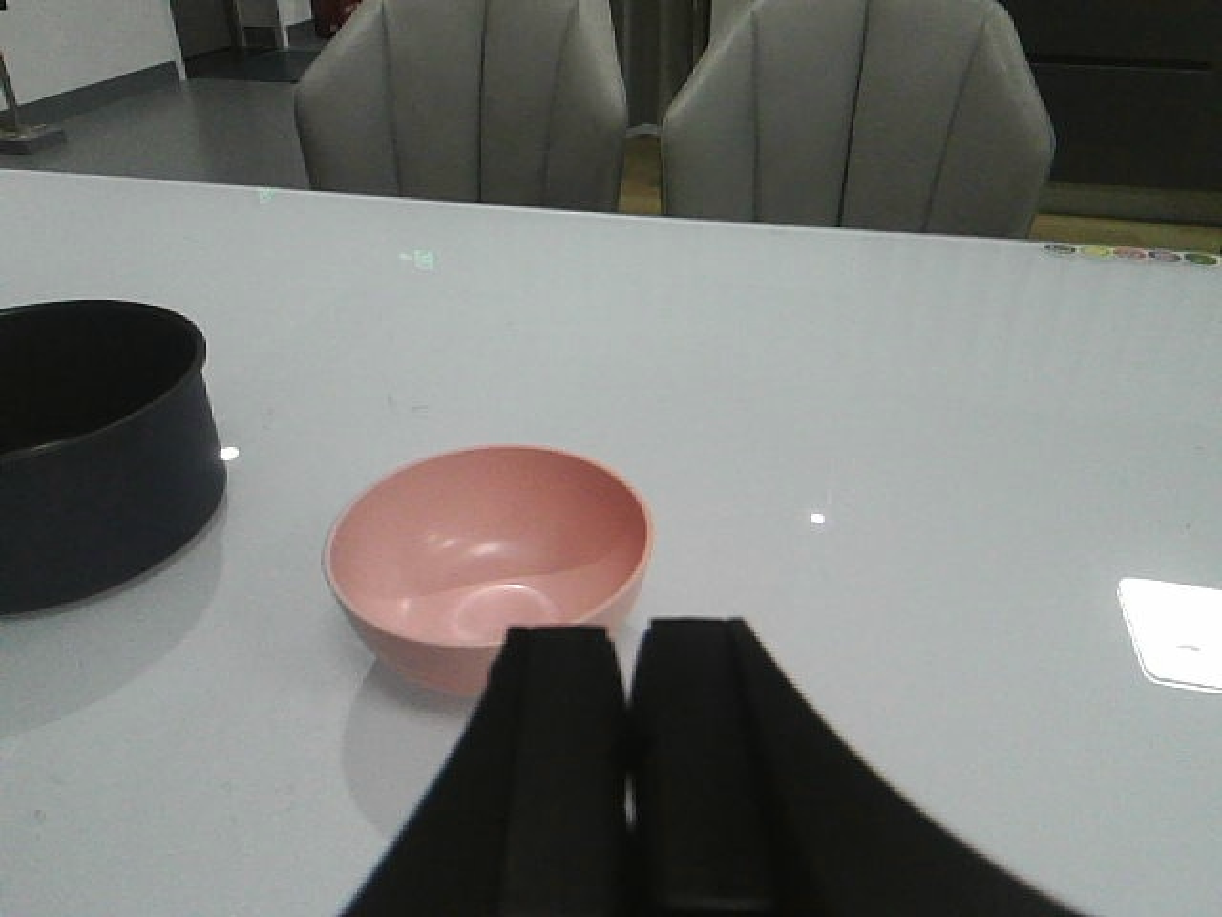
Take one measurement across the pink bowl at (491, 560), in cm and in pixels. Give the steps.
Physical size ≈ 13.2 cm
Edge pixels: (347, 616), (642, 499)
Size in the image = sqrt((642 - 347)^2 + (616 - 499)^2) = 317 px
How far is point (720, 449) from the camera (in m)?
0.55
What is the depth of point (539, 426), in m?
0.57
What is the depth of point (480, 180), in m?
1.41
